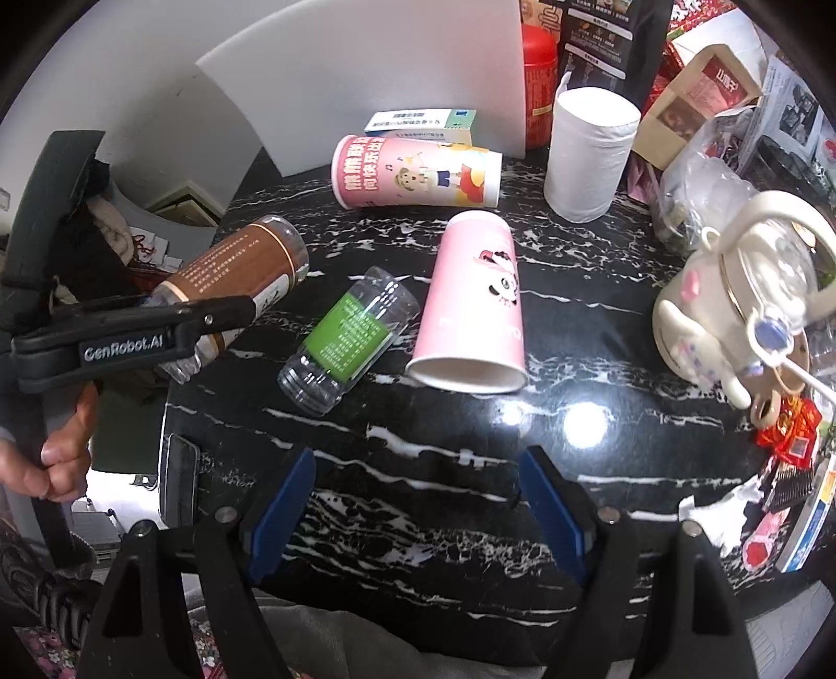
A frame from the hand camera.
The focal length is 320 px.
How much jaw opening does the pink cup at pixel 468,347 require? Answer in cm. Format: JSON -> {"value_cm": 6.9}
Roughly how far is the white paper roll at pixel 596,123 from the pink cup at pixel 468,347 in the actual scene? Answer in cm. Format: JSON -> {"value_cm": 20.1}
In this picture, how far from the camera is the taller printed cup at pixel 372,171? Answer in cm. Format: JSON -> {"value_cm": 27.2}
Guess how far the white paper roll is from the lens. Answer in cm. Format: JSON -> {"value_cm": 16.2}
